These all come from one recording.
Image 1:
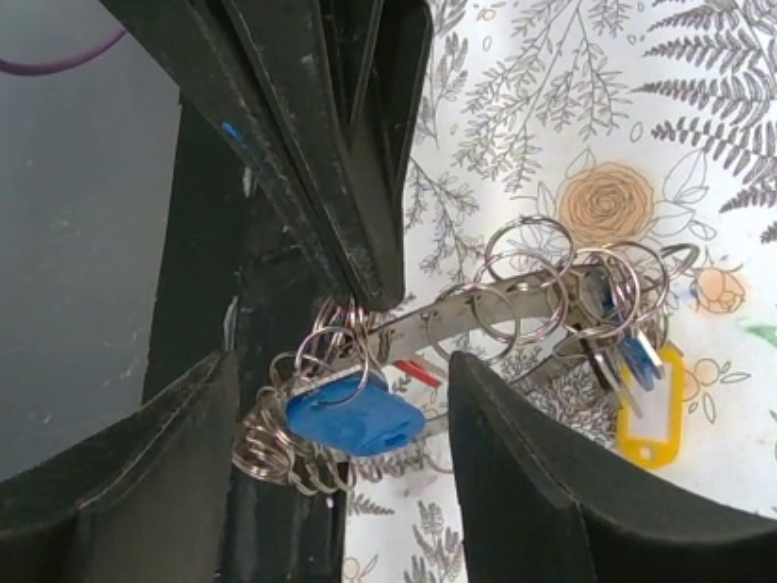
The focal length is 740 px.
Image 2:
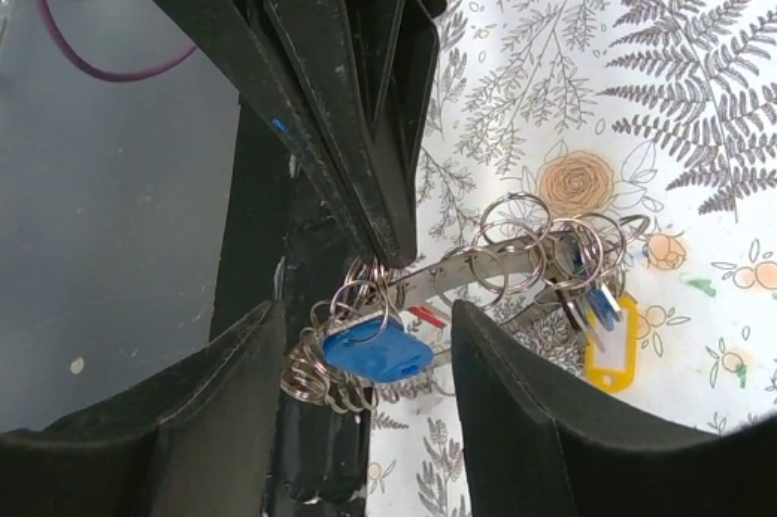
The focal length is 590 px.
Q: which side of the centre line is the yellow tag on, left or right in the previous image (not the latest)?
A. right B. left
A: A.
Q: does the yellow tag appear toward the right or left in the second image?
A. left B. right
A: B.
